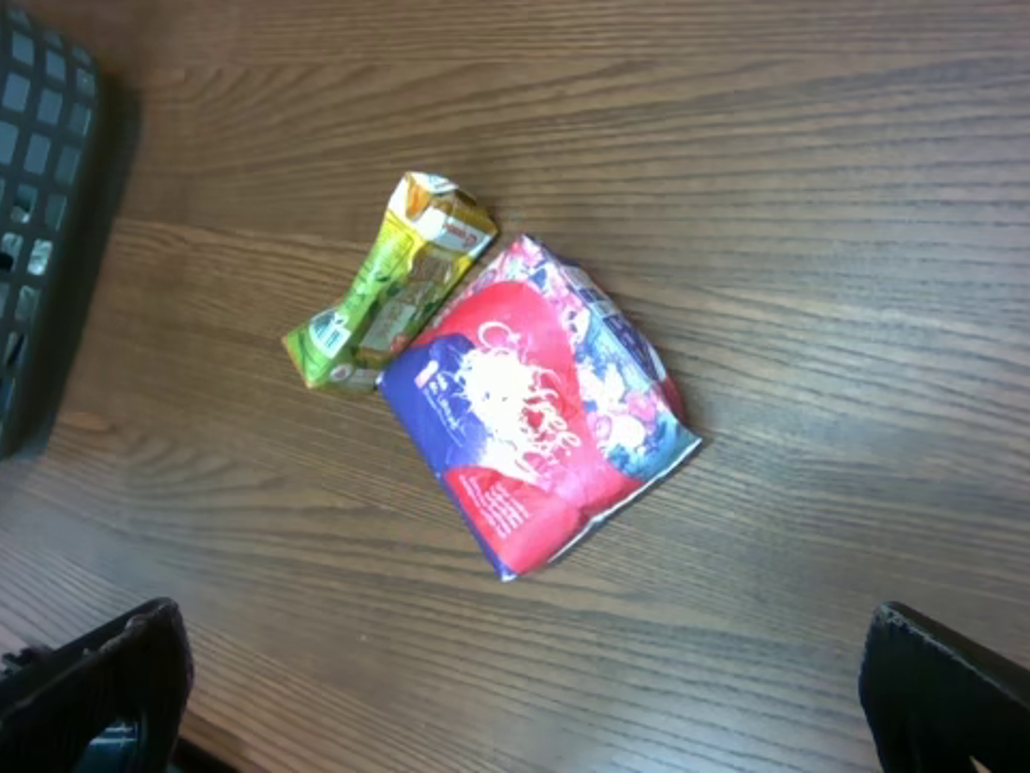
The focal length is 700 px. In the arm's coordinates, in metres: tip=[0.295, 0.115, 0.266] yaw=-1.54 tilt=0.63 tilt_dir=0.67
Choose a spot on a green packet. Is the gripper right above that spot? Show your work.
Green packet: pixel (438, 228)
Where the gripper would land: (743, 485)
Error right in the image: about -0.150 m
Error up in the image: about 0.135 m
Image right, in the arm's axes = (cos(yaw), sin(yaw)) = (cos(-1.54), sin(-1.54)) = (0.031, -1.000)
Image up, in the arm's axes = (-sin(yaw), cos(yaw)) = (1.000, 0.031)
Move = error right * image right + error up * image up = -0.150 * (0.031, -1.000) + 0.135 * (1.000, 0.031) = (0.130, 0.154) m
Target = tip + move = (0.295, 0.115) + (0.130, 0.154) = (0.425, 0.269) m
Length of the move = sqrt(0.130^2 + 0.154^2) = 0.202 m
Lined up (within 0.02 m)? 0.202 >= 0.02, so no
